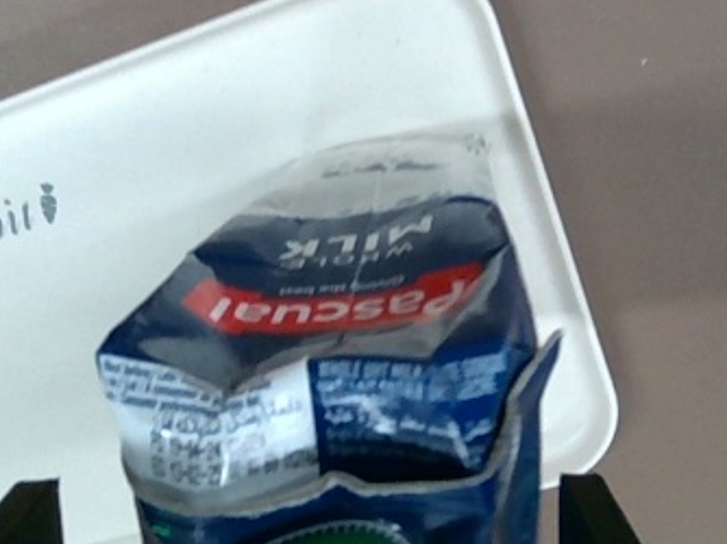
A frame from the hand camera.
Quick one: depth of the milk at pixel (318, 377)? Measure in centimeters. Return JSON.
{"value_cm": 12.3}
Along the approach axis only, how far from the fingertips to the tray at pixel (35, 290)? Measure in centimeters. Return JSON.
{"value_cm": 18.1}
How far across, left or right, is the milk at pixel (318, 377) from the jaws? Measure in centimeters. Return JSON. Use signs: + is right.
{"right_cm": 0.3}
left or right to line up w/ the tray at pixel (35, 290)? Return JSON.
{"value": "left"}
